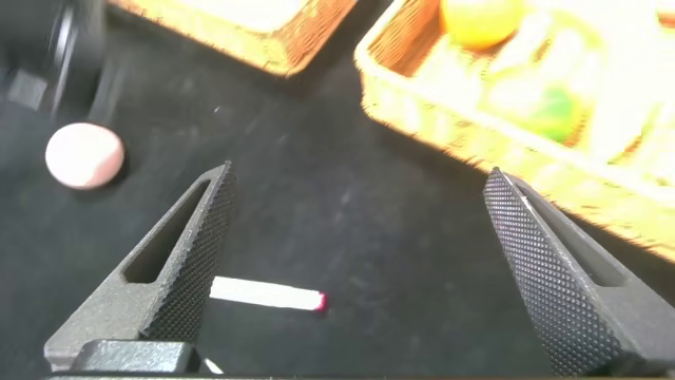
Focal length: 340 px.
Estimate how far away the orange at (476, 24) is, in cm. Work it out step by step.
True span ≈ 6.8 cm
Edges: (442, 24), (519, 24)
Span in the image = 519 − 442 = 77 px
Depth = focal length × true span ÷ span in the image = 340 × 6.8 ÷ 77 = 30.0 cm
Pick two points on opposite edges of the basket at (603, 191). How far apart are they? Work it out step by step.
True span ≈ 27.6 cm
Edges: (369, 30), (636, 244)
Span in the image = √((636 − 369)² + (244 − 30)²) = 342 px
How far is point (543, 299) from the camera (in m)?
0.093
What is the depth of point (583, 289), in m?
0.078
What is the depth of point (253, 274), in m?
0.304
